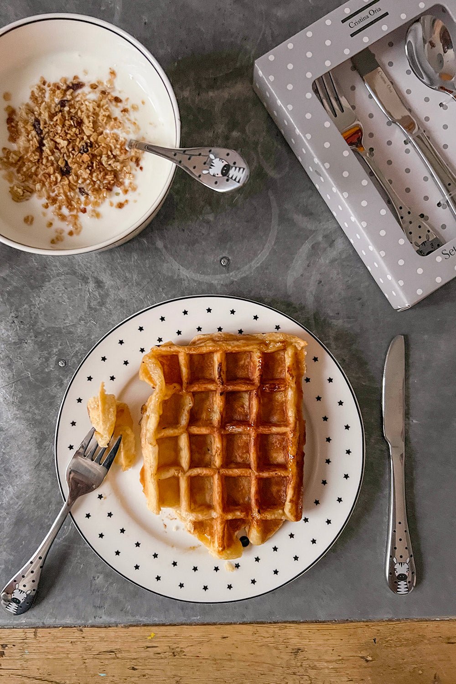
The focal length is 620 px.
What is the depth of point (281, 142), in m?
0.43
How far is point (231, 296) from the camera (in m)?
0.42
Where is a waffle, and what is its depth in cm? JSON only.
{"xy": [225, 435], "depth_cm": 40.1}
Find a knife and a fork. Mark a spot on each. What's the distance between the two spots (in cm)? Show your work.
Knife: pixel (397, 491), depth ≈ 43.1 cm
Fork: pixel (355, 143), depth ≈ 41.2 cm
Gap across the image ≈ 23.8 cm
Depth gap = 43.1 - 41.2 = 1.9 cm
Total distance = √(gap across the image² + depth gap²) = √(23.8² + 1.9²) = 23.9 cm
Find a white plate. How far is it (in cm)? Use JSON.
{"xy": [165, 534], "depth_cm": 42.4}
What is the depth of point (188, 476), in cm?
39.4
